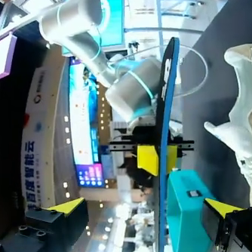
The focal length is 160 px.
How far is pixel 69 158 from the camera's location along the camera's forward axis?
667.7 centimetres

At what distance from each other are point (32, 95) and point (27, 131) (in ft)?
4.463

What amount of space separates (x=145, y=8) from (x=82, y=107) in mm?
4661

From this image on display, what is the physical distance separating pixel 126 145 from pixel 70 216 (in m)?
0.176

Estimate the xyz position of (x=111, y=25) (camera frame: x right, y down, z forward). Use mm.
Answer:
(-176, -1016, 1378)

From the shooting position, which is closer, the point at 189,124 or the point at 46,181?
the point at 189,124

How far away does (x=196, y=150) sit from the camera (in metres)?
0.717

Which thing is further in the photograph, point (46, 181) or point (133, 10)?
point (46, 181)

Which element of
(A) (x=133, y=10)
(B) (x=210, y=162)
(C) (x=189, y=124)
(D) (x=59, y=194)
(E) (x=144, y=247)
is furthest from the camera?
(D) (x=59, y=194)

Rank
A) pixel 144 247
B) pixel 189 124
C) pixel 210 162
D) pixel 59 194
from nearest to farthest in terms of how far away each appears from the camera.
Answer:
pixel 210 162, pixel 189 124, pixel 144 247, pixel 59 194

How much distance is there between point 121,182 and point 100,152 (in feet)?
5.330

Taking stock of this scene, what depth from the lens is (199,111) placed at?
0.667 metres

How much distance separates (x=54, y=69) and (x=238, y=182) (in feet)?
20.362

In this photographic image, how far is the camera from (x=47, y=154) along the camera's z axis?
5143mm

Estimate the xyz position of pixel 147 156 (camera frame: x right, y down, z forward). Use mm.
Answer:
(24, 34, 173)

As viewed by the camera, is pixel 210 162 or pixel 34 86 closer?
pixel 210 162

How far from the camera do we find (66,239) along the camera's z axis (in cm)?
7.0

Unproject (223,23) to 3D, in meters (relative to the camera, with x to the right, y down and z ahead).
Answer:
(0.281, -0.328, 0.345)

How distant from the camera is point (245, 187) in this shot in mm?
287

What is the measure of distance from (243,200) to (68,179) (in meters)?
7.180

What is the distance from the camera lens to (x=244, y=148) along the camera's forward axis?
15.4 centimetres

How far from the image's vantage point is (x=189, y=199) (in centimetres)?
48.5

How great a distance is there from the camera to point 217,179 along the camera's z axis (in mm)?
459
